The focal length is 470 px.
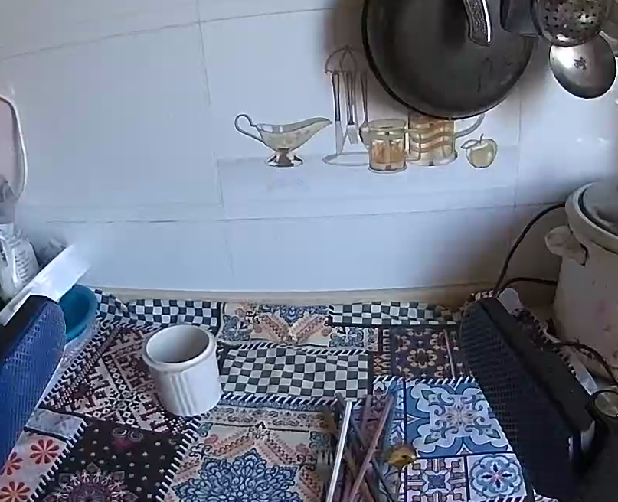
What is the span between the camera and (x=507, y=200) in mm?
662

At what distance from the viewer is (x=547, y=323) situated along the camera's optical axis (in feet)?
2.073

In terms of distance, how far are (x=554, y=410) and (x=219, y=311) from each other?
2.274ft

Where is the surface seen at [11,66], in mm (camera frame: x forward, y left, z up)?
(605, 477, 282)

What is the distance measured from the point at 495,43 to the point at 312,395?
49.4 cm

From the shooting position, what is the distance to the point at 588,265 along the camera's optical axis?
0.515 metres

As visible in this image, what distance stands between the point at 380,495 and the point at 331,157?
44.1 centimetres

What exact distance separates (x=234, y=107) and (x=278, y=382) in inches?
15.02

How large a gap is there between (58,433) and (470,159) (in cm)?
67.1

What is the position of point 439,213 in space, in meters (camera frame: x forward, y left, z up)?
(0.679, -0.192, 0.050)

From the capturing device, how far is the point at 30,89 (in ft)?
2.042

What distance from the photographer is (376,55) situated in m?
0.533

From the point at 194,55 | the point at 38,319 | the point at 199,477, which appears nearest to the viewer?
the point at 38,319

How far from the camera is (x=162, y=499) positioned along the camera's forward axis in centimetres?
45.1

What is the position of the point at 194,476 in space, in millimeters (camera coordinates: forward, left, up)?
(480, 120, -259)

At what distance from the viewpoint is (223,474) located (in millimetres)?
487

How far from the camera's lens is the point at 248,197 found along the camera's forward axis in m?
0.685

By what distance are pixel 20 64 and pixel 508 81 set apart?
72.1 centimetres

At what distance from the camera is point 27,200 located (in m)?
0.715

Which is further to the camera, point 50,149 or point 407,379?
point 50,149

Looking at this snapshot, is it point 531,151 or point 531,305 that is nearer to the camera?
point 531,151

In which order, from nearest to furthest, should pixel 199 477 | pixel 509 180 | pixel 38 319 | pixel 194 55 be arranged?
pixel 38 319 → pixel 199 477 → pixel 194 55 → pixel 509 180

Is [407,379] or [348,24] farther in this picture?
[407,379]
